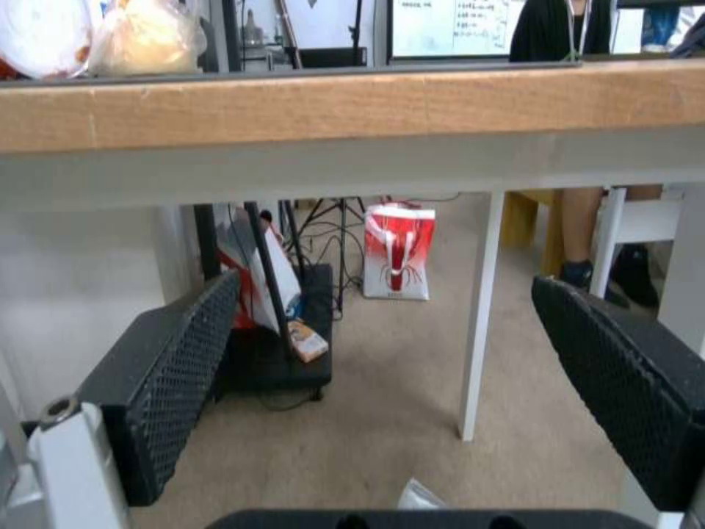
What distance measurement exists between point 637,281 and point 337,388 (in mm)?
1431

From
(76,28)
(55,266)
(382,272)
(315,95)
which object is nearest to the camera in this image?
(315,95)

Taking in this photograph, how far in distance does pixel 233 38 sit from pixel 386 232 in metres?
0.823

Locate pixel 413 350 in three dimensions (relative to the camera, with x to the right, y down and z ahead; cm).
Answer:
(22.5, 24.4, 135.8)

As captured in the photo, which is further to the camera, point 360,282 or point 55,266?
point 360,282

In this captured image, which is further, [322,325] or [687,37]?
[322,325]

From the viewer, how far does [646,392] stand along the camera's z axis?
7.4cm

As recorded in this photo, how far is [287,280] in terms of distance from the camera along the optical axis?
1.251m

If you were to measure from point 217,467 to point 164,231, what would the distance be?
50.0cm

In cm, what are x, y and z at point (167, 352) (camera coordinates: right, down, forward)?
(-4.1, 1.4, 7.8)

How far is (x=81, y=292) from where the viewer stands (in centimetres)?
91.1

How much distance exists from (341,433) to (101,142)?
98.1 cm

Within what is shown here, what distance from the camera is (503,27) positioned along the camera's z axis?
8.260ft

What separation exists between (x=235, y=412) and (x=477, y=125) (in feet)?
3.652

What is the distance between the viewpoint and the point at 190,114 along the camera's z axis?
16.7 centimetres

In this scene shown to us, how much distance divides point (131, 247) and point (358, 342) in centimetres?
81.5

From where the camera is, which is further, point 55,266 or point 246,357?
point 246,357

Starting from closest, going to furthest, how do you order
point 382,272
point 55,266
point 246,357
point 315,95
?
point 315,95 < point 55,266 < point 246,357 < point 382,272

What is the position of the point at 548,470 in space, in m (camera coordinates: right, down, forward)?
(0.507, 0.404, 0.919)

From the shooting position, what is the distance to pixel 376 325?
1.493 metres

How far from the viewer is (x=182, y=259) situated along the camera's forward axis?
1058 millimetres

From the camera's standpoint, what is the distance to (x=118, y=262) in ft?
2.938

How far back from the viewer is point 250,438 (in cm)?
103.3
